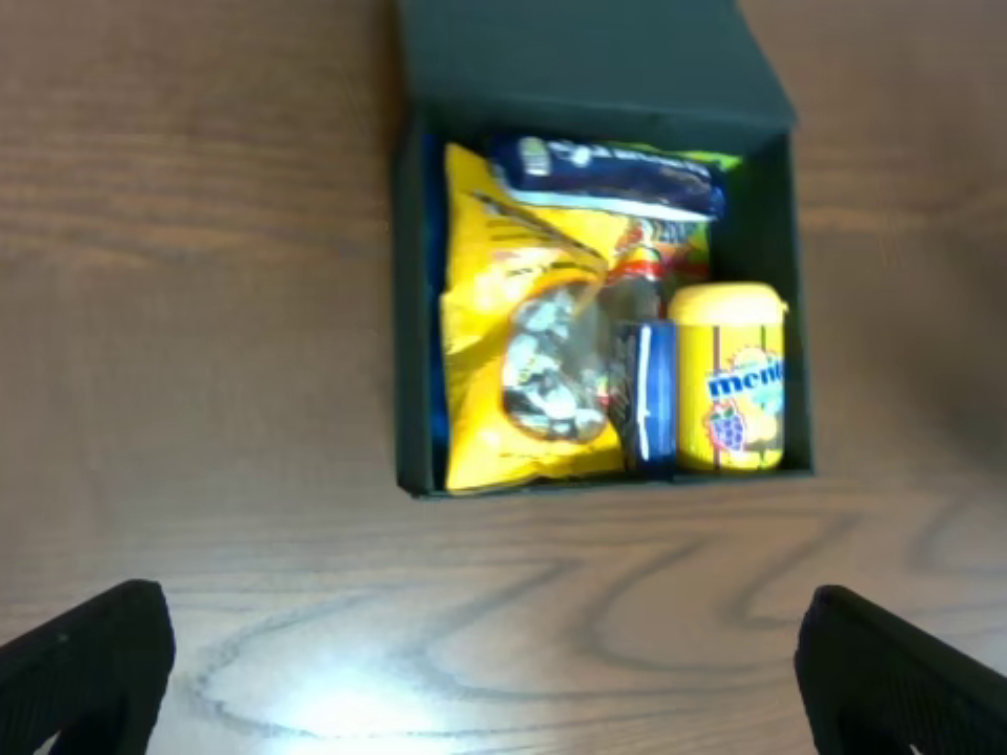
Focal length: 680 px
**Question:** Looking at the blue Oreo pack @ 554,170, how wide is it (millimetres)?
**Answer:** 31 millimetres

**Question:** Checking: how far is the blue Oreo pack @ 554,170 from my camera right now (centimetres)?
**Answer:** 31.8 centimetres

